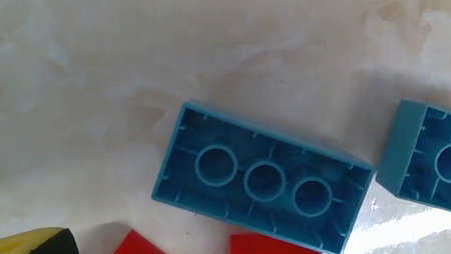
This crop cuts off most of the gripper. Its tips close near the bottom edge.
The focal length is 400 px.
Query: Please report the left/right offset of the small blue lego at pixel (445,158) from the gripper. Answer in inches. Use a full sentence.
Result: To be in line with the small blue lego at pixel (445,158), the fingertips should slide 2.4 inches to the right.
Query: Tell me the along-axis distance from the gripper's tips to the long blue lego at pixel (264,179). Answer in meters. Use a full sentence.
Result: Counting only the direction the gripper points, the long blue lego at pixel (264,179) is ahead of the jaw tips by 0.037 meters.
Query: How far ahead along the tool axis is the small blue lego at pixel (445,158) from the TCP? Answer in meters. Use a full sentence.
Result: The forward offset of the small blue lego at pixel (445,158) from the gripper's fingertips along the approach axis is 0.046 meters.
